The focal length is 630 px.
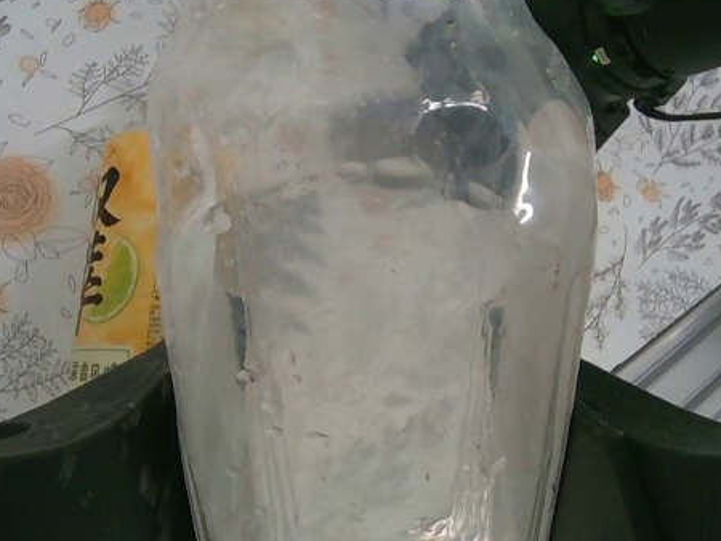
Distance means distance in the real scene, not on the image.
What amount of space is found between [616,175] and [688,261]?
7.7 cm

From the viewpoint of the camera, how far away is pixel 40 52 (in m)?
0.338

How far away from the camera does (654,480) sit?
0.215ft

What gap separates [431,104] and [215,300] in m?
0.038

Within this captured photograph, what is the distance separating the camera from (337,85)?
0.074 m

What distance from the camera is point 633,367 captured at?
1.302 feet

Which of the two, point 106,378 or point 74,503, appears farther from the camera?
point 106,378

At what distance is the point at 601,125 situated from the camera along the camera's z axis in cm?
30.5

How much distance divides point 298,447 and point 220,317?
0.81 inches

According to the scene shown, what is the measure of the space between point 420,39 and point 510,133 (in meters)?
0.016

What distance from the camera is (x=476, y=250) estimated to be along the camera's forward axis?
0.268 feet

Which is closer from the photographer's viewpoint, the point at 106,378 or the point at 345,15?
the point at 345,15

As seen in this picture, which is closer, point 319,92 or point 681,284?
point 319,92

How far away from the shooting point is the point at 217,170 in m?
0.079

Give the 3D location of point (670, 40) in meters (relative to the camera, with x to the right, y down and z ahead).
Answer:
(0.113, -0.084, 0.222)

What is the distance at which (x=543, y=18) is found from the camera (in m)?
0.264

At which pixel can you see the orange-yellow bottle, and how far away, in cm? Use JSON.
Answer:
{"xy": [111, 274], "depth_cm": 26.9}

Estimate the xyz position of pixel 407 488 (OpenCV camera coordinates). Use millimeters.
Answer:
(7, 31, 90)
